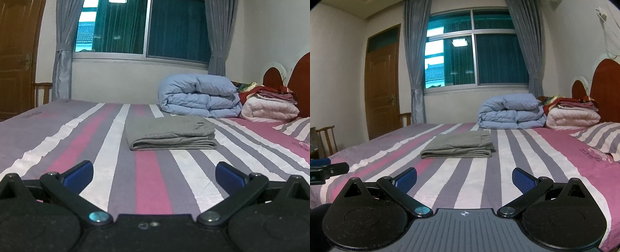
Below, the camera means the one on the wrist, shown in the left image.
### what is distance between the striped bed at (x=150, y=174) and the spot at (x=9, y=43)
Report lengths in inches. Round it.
90 inches

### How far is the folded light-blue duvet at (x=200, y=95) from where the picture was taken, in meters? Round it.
1.14 meters

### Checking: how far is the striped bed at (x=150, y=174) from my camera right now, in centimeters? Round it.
39 centimeters

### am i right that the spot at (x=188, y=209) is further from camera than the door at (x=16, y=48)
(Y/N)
N

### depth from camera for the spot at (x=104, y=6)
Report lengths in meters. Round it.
1.72 meters

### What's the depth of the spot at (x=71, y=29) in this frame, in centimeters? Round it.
159 centimeters

